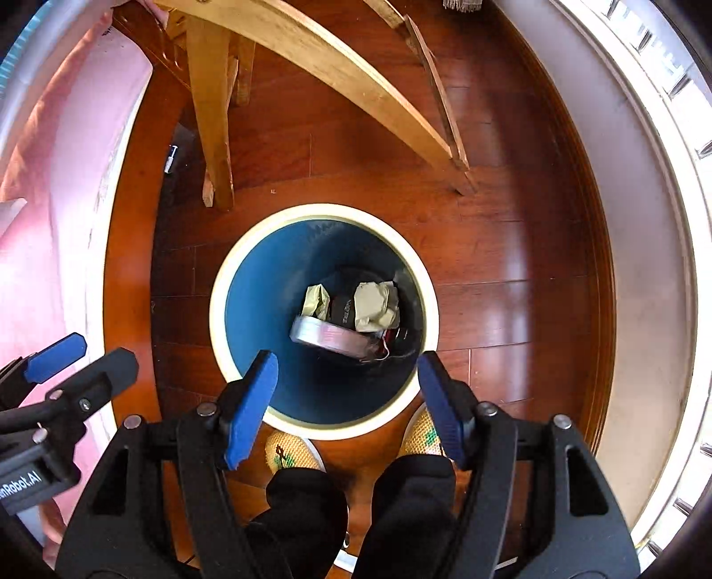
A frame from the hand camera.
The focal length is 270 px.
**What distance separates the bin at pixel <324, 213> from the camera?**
Estimated at 27.3 cm.

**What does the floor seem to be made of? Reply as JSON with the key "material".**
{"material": "wood"}

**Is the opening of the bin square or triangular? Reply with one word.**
Round

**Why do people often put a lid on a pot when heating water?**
A lid keeps the heat in, so the water boils sooner.

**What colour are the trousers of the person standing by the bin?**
Black

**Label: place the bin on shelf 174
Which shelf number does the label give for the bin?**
The label says the bin goes on shelf 174.

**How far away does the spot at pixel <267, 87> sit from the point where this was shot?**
About 58.1 cm from the camera.

